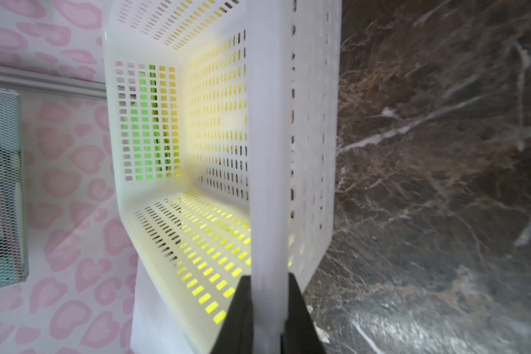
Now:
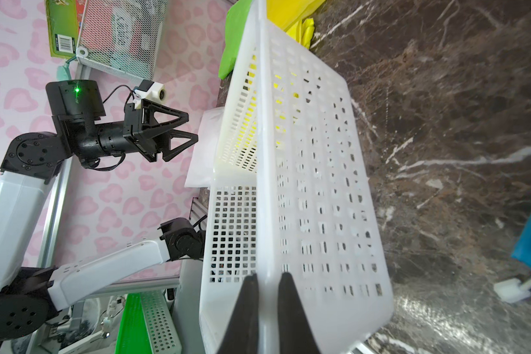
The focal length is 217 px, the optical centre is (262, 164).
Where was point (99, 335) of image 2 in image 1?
out of view
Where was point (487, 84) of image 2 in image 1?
out of view
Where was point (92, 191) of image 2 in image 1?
out of view
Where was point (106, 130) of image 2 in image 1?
moved
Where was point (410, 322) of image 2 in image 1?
out of view
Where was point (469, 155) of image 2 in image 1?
out of view
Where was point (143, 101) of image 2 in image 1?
out of view
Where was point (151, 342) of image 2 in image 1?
out of view
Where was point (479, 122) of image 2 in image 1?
out of view
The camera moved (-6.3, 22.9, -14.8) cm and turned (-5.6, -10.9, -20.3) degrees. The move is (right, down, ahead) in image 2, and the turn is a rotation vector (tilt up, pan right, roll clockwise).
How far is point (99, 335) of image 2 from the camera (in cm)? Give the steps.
Match in image 1: out of view, so can't triangulate
Depth ≈ 105.6 cm
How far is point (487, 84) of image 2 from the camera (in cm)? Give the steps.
Match in image 1: out of view, so can't triangulate
Depth ≈ 20.0 cm
